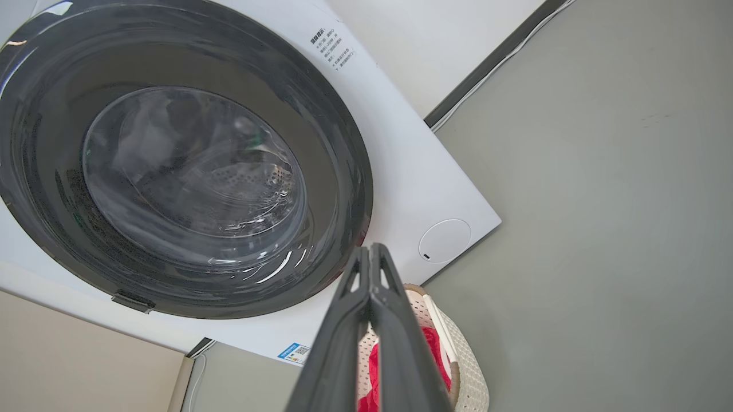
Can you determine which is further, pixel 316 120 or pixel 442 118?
pixel 442 118

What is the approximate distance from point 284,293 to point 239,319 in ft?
0.481

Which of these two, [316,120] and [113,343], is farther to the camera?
[113,343]

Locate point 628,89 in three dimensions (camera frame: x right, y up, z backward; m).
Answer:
(0.528, 0.278, -0.539)

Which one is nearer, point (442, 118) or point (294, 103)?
point (294, 103)

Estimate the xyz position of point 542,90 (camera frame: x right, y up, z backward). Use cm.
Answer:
(45.6, 35.4, -71.4)

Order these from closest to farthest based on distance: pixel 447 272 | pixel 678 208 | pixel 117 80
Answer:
pixel 117 80, pixel 678 208, pixel 447 272

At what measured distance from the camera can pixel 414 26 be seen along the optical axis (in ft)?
2.717

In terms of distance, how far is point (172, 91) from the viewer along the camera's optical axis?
320mm

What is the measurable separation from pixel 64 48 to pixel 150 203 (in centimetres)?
22.0

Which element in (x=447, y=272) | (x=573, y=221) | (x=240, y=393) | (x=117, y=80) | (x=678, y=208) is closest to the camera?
(x=117, y=80)

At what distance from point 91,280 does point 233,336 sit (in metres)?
0.264

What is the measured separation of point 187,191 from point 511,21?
1039mm

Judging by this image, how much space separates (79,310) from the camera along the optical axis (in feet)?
3.561

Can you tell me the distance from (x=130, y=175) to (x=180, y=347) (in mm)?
1274

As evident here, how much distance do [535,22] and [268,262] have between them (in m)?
1.087

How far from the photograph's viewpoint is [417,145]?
43.2 centimetres

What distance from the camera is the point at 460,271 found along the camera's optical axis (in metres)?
0.594

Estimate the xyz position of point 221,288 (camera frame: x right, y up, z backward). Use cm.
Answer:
(-26.2, -11.1, -50.0)

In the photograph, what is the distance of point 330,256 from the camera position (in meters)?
0.478

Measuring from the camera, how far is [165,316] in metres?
0.503

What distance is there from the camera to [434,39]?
858 millimetres

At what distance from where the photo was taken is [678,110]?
0.450 metres
